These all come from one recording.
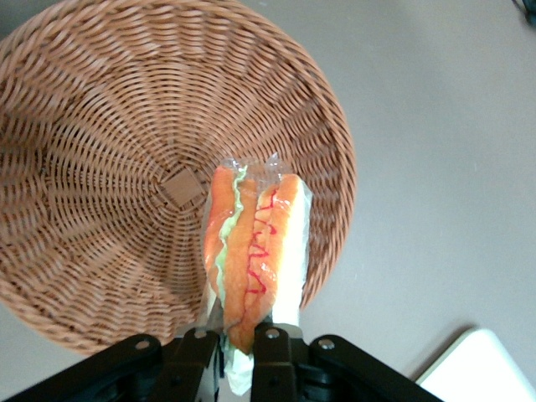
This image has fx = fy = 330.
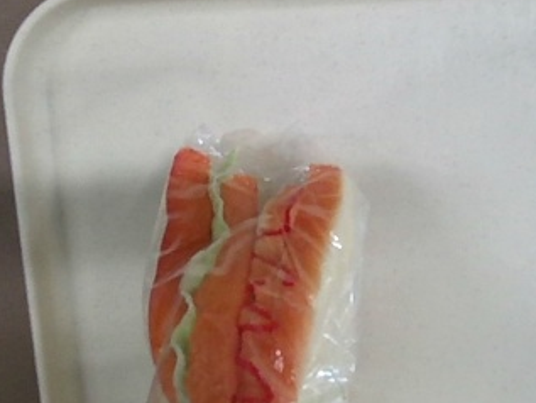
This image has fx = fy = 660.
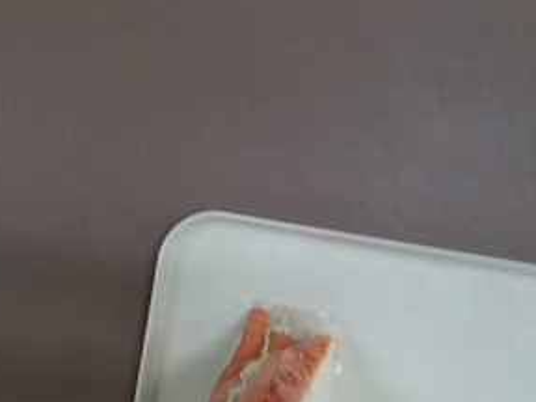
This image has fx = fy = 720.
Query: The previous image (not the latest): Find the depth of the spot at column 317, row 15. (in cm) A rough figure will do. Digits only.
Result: 22
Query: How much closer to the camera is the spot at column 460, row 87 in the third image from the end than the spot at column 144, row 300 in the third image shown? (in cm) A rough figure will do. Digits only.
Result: 7
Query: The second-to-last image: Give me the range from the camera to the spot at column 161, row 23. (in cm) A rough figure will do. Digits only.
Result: 23
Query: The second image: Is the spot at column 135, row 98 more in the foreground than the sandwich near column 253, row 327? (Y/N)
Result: N
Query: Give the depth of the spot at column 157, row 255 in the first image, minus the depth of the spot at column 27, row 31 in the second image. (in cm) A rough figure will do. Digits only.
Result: 7
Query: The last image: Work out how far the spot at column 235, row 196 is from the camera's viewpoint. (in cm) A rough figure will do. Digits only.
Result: 44
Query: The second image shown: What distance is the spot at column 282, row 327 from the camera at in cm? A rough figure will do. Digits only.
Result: 14
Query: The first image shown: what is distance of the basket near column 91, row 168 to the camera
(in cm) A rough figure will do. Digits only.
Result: 26
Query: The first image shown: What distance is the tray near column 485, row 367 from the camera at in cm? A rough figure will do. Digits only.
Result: 45
